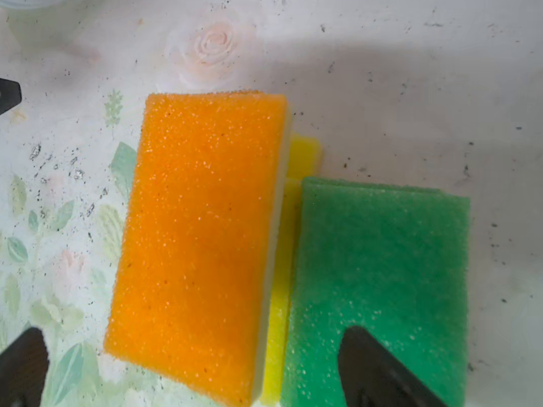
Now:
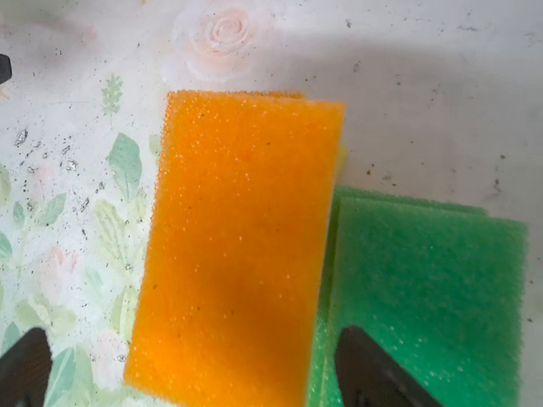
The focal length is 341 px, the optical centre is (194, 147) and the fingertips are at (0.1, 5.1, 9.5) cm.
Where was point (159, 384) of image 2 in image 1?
[133, 350]
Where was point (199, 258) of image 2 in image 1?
[165, 238]
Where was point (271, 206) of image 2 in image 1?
[225, 189]
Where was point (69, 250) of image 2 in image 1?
[77, 253]
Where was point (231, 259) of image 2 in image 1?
[192, 237]
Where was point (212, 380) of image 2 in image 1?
[177, 345]
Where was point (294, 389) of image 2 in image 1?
[244, 348]
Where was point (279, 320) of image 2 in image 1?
[232, 287]
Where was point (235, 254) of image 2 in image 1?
[195, 232]
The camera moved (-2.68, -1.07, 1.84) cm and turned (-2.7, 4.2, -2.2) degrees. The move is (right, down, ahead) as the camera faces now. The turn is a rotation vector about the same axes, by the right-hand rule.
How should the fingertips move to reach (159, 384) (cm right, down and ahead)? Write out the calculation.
Same point in image 1: (133, 350)
Lens distortion: small
Corrected for the turn = (133, 350) rotated by (2.7, -4.2, 2.2) degrees = (101, 329)
Disparity in x = 101 - 159 = -58 px
Pixels from centre = 101 - 194 = -93 px
Depth = (focal length * move right - pixels from centre * move ahead) / disparity = (341 * (-2.68) - (-93) * 1.84) / (-58) = (-913.88 - (-171.12)) / (-58) = -742.76 / (-58) = 12.8 cm
Right of the camera ≈ -1.3 cm
Down from the camera ≈ 8.3 cm
Offset = (right, down, depth) - fingertips = (-1.3, 8.3, 12.8) - (0.1, 5.1, 9.5) = (-1.4, 3.2, 3.3) cm
Is that point where the fingertips would close? no
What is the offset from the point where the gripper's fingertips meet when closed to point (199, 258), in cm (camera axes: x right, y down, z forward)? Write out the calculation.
Same point in image 1: (165, 238)
Lens distortion: small
Corrected for the turn = (165, 238) rotated by (2.7, -4.2, 2.2) degrees = (137, 220)
Disparity in x = 137 - 199 = -62 px
Pixels from centre = 137 - 194 = -57 px
Depth = (focal length * move right - pixels from centre * move ahead) / disparity = (341 * (-2.68) - (-57) * 1.84) / (-62) = (-913.88 - (-104.88)) / (-62) = -809 / (-62) = 13.0 cm
Right of the camera ≈ 0.2 cm
Down from the camera ≈ 3.9 cm
Offset = (right, down, depth) - fingertips = (0.2, 3.9, 13.0) - (0.1, 5.1, 9.5) = (0.1, -1.2, 3.5) cm
Is that point where the fingertips would close? no
